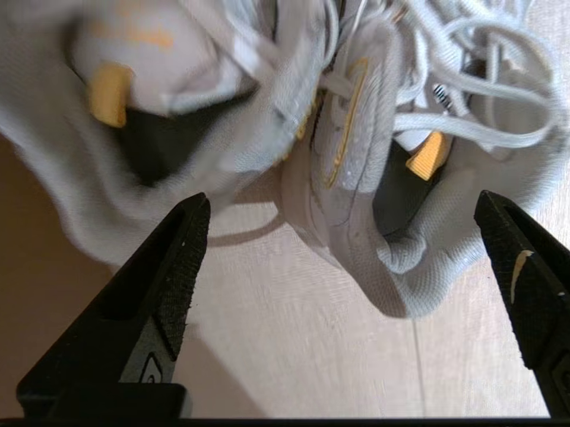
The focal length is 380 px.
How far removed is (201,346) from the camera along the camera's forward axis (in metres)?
0.322

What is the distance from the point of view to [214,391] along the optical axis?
0.348 m

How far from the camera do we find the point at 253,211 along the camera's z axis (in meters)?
0.262

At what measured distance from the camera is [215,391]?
34.9 centimetres
